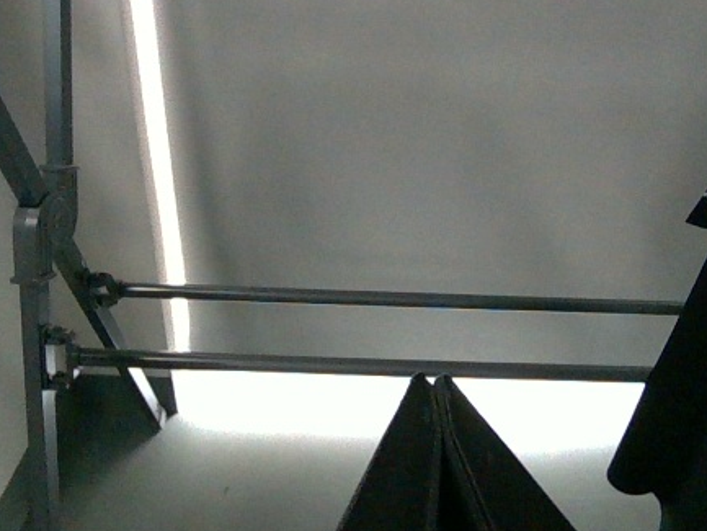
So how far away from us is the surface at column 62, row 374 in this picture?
Approx. 0.979 metres.

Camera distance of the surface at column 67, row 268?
Approx. 1.060 metres.

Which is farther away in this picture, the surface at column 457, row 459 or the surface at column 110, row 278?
The surface at column 110, row 278.

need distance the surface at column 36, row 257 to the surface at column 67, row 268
Approx. 0.174 metres.

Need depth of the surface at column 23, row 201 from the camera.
Approx. 0.879 metres.

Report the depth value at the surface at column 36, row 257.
Approx. 0.890 metres.

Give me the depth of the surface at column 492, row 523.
Approx. 0.069 metres.

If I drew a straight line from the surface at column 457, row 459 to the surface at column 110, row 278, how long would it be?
Approx. 1.129 metres.

